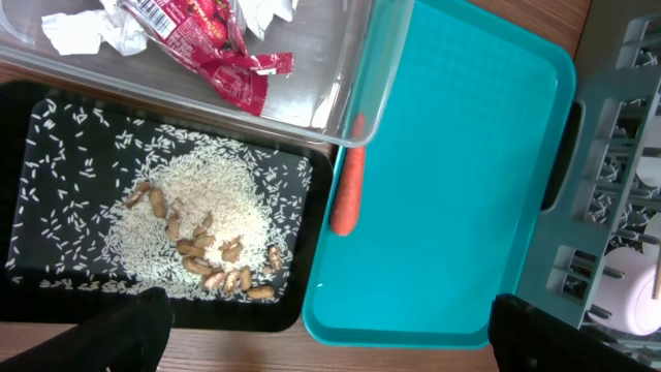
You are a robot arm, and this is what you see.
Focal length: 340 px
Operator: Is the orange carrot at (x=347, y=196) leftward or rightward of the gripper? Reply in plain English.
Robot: Relative to the end effector, the orange carrot at (x=347, y=196) falls on the right.
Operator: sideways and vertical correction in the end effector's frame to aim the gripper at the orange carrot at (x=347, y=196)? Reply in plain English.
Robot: The sideways and vertical offset from the gripper's axis to the orange carrot at (x=347, y=196) is 0.017 meters to the right and 0.092 meters down.
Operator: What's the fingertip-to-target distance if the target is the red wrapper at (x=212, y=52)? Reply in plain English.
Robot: From the fingertips, the distance to the red wrapper at (x=212, y=52) comes to 0.253 meters.
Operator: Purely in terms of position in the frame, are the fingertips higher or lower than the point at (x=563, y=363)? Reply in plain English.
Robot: The fingertips are higher in the frame.
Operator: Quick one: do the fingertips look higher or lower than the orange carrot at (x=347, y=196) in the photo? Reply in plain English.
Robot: The fingertips are lower in the photo.
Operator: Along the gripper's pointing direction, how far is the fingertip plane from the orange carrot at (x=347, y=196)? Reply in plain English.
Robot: The along-axis distance from the fingertips to the orange carrot at (x=347, y=196) works out to 0.240 meters.
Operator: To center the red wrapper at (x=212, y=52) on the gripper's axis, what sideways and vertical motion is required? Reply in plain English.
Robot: To line the gripper up with the red wrapper at (x=212, y=52) in its own frame, it should move 0.099 meters to the left and 0.050 meters up.
